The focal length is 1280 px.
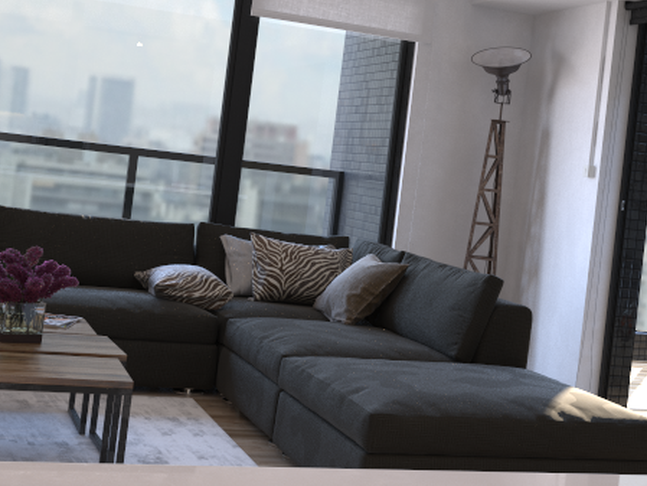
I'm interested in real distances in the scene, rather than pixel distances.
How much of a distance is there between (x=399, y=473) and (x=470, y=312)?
360 centimetres

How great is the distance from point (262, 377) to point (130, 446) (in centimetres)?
61

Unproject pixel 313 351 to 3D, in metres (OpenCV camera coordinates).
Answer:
(-0.03, 0.39, 4.77)

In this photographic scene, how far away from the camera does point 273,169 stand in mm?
6967

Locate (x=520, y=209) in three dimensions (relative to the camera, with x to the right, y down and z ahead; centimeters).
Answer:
(112, -18, 718)

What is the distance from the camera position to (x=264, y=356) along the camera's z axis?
193 inches

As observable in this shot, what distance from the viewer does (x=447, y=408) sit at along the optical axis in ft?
12.6

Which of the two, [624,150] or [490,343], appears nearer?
[490,343]

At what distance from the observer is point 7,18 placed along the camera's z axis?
6.52m

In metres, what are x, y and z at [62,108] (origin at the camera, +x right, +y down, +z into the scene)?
(-1.31, -0.69, 6.64)

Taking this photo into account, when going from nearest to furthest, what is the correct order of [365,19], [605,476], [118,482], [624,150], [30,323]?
[118,482] → [605,476] → [30,323] → [624,150] → [365,19]

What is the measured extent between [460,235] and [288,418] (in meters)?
2.94

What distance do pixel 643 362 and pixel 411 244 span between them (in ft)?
7.96

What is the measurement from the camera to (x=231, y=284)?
242 inches

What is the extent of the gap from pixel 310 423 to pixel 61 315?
1.58m

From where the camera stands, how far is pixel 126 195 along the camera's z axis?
6764 mm

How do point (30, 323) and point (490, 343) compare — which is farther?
point (490, 343)

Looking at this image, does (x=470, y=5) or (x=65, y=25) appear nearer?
(x=65, y=25)

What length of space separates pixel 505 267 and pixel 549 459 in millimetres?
3461

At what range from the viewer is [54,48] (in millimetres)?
6599

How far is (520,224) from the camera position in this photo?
7.16m

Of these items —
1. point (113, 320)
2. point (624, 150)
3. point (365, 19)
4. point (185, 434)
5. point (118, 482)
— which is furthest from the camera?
point (365, 19)

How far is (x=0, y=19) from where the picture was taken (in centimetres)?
652
